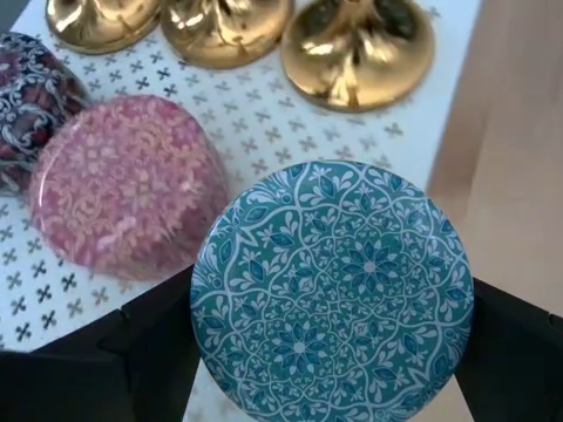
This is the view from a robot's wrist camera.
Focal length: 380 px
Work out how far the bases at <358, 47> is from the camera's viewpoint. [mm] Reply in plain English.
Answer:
155 millimetres.
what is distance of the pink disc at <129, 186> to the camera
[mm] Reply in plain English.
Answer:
121 millimetres from the camera.
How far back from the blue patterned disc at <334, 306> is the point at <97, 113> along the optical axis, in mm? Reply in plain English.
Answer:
Something like 48 millimetres.
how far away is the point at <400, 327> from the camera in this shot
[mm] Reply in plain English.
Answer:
81 millimetres, roughly.
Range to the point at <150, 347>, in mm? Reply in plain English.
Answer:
Roughly 68 millimetres.
